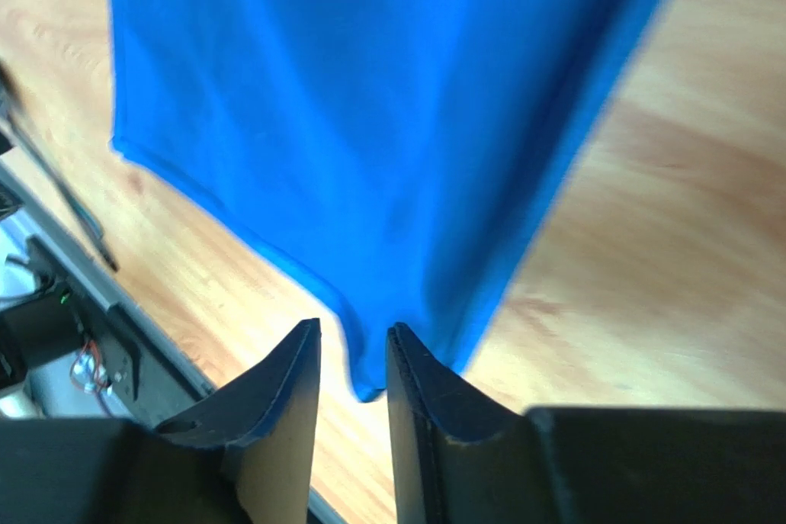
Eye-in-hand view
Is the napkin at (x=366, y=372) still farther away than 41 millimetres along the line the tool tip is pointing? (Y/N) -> N
